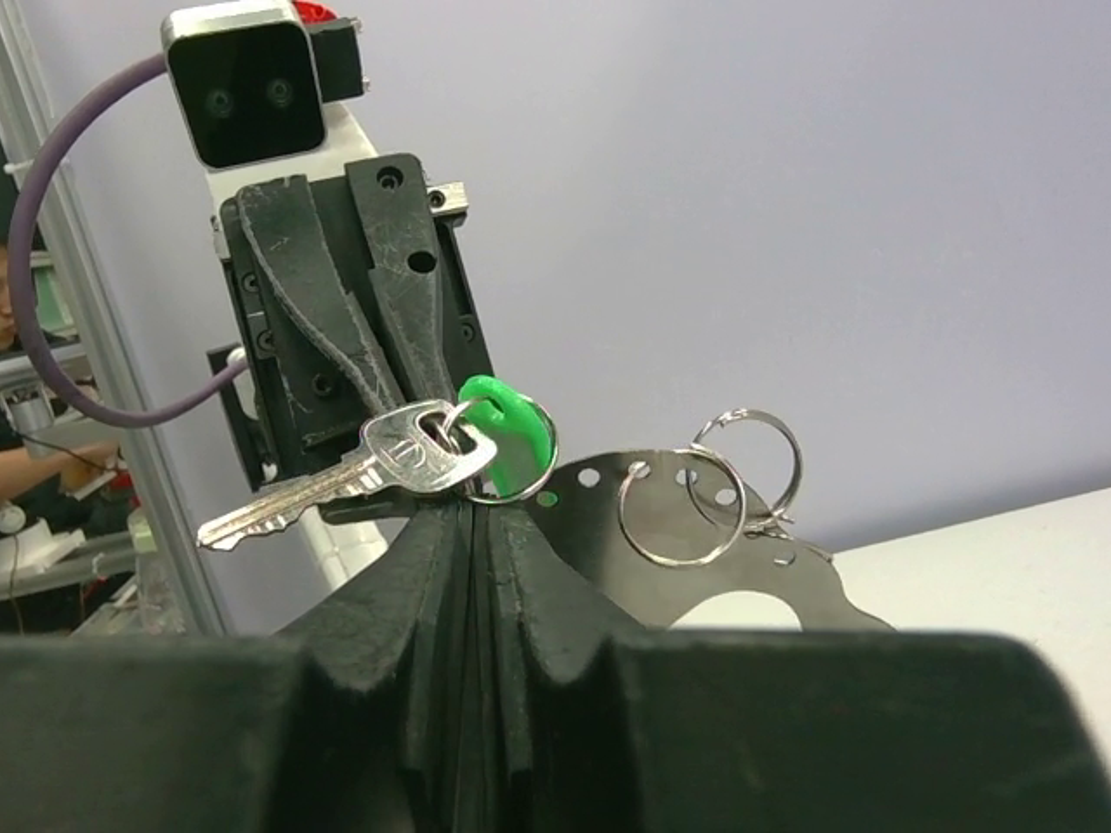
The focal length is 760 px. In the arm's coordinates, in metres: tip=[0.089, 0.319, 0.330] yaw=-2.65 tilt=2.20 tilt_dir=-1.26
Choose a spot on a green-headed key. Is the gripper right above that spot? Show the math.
Green-headed key: pixel (502, 426)
Going straight down, the gripper lands at: (472, 507)
Gap right in the picture: about 0.009 m
Gap up in the picture: about 0.011 m
Picture right, in the arm's axes = (cos(yaw), sin(yaw)) = (cos(-2.65), sin(-2.65)) = (-0.882, -0.472)
Picture up, in the arm's axes = (-sin(yaw), cos(yaw)) = (0.472, -0.882)
Move = gap right * picture right + gap up * picture up = 0.009 * (-0.882, -0.472) + 0.011 * (0.472, -0.882) = (-0.003, -0.014) m
Target = tip + move = (0.089, 0.319) + (-0.003, -0.014) = (0.086, 0.305) m
Length of the move = sqrt((-0.003)^2 + (-0.014)^2) = 0.014 m
Lined up (within 0.02 m)? 0.014 < 0.02, so yes
